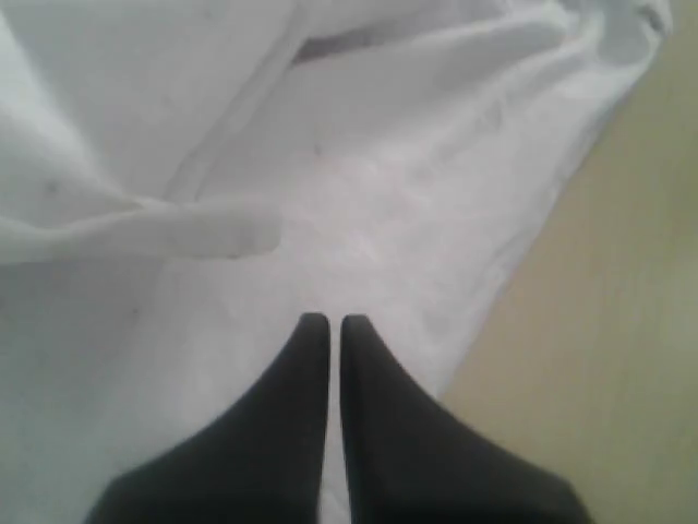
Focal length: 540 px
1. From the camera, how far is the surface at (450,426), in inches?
3.1 inches
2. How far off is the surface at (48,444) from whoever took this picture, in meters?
0.174 meters
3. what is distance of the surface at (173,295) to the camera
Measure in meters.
0.200 meters
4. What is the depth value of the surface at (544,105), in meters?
0.301 meters
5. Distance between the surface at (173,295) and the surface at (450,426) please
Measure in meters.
0.145 meters
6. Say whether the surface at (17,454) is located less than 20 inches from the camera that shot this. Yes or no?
yes
